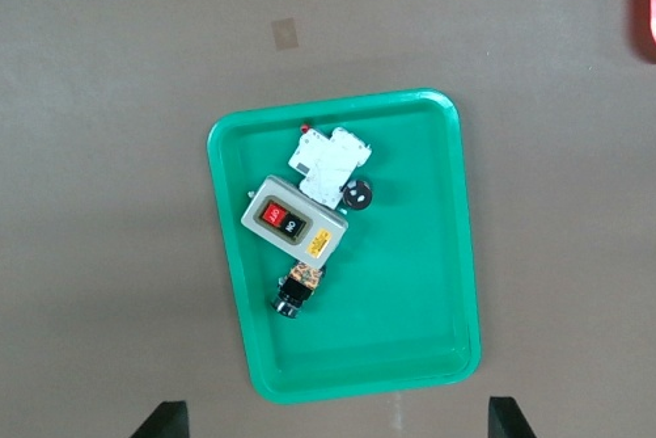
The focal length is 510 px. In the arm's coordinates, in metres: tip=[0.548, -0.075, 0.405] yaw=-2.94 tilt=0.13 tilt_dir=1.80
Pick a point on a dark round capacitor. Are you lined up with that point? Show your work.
Dark round capacitor: pixel (356, 192)
Where the gripper would land: (361, 202)
Error right in the picture ≈ -0.005 m
Error up in the picture ≈ 0.011 m
Picture right, in the arm's axes = (cos(yaw), sin(yaw)) = (cos(-2.94), sin(-2.94)) = (-0.980, -0.200)
Picture up, in the arm's axes = (-sin(yaw), cos(yaw)) = (0.200, -0.980)
Move = error right × picture right + error up × picture up = -0.005 × (-0.980, -0.200) + 0.011 × (0.200, -0.980) = (0.007, -0.010) m
New position = tip + move = (0.548, -0.075) + (0.007, -0.010) = (0.555, -0.085) m
Length of the move = √(0.007² + (-0.010)²) = 0.012 m
Lined up (within 0.02 m)? 0.012 < 0.02, so yes
